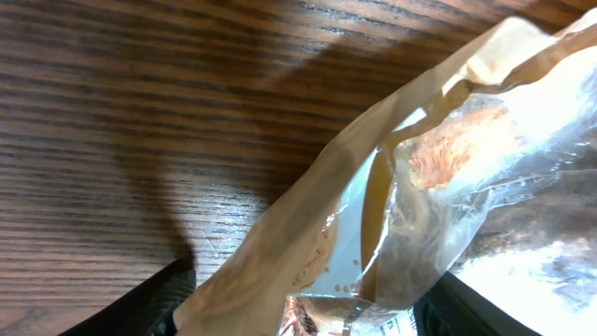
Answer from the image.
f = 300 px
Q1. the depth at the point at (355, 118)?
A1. 3.2 inches.

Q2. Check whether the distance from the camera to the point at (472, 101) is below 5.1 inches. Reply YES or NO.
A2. YES.

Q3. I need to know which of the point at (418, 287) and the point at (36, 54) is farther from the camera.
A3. The point at (418, 287).

